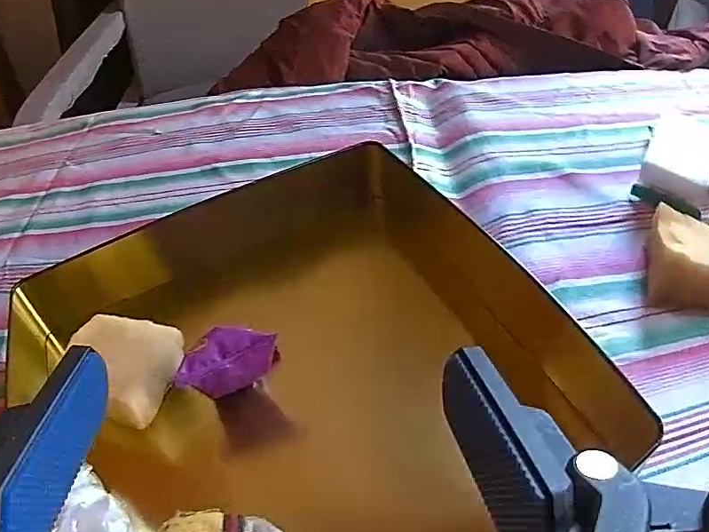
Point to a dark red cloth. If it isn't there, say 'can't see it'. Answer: <464, 27>
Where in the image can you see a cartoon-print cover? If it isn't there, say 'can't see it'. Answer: can't see it
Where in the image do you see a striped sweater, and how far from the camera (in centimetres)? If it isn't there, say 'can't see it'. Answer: can't see it
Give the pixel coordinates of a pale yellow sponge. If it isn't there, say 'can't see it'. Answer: <131, 365>
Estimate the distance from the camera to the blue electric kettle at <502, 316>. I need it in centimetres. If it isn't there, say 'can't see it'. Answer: can't see it
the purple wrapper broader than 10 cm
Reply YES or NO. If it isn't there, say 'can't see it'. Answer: NO
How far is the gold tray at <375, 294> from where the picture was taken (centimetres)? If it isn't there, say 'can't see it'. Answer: 33.8 cm
